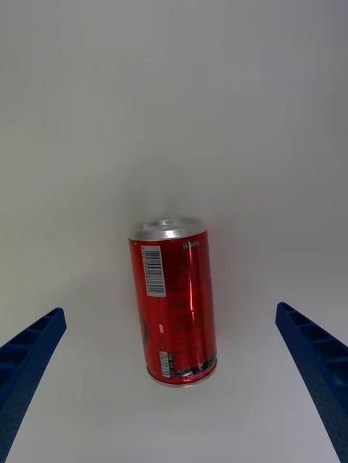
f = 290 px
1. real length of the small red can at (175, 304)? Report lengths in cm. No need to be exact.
11
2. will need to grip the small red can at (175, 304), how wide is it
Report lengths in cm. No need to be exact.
5
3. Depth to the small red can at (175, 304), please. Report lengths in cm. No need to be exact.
17
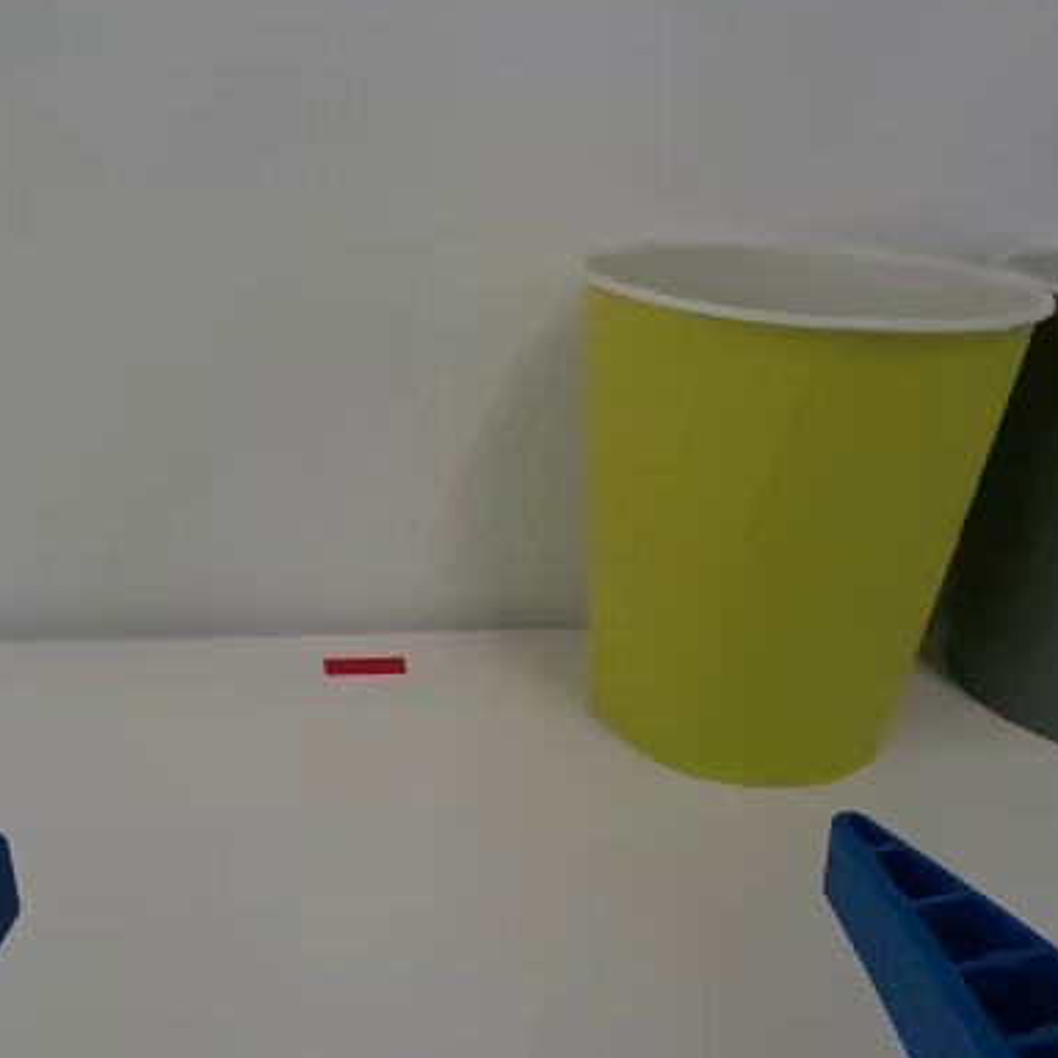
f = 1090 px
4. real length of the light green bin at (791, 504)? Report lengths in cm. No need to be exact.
28
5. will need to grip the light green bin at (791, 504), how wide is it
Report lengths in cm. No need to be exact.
17
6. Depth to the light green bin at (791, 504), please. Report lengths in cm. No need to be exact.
45
